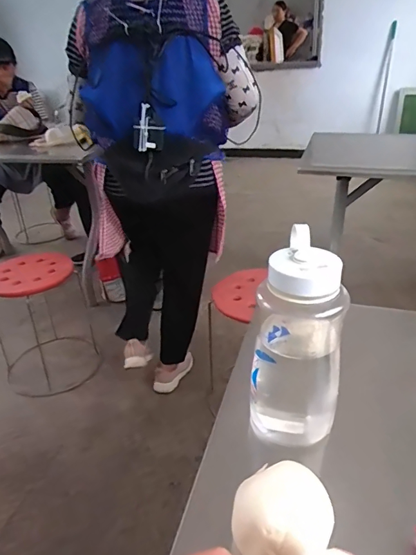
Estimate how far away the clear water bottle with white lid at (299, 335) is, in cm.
45.7
